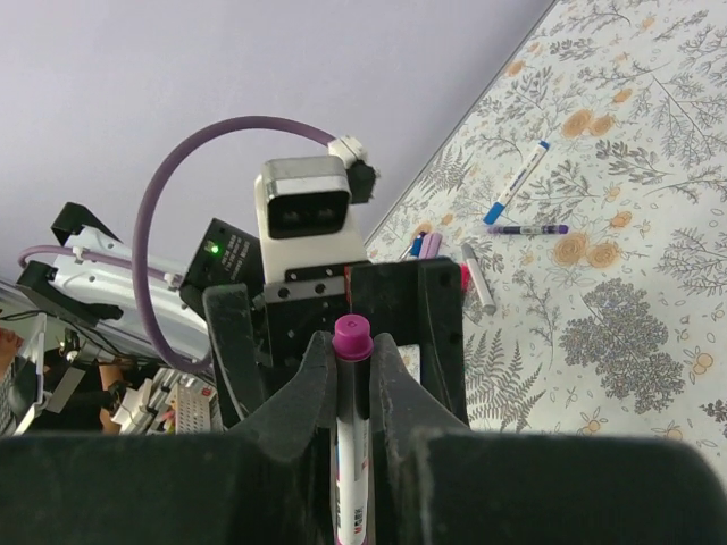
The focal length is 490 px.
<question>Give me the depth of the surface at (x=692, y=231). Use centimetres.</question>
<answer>41.5</answer>
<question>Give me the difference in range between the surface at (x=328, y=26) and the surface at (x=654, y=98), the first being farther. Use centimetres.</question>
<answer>28.0</answer>
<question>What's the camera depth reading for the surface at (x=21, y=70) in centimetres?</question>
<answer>72.3</answer>
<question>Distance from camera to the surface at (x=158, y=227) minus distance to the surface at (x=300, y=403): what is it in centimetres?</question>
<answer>79.6</answer>
